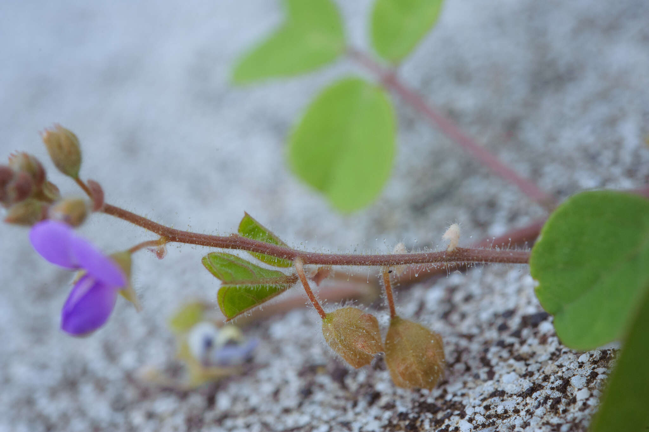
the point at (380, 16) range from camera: 3 inches
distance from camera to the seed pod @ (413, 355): 2 inches
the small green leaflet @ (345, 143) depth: 3 inches
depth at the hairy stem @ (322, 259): 2 inches
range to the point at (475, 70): 4 inches
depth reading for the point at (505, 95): 4 inches
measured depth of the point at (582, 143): 3 inches
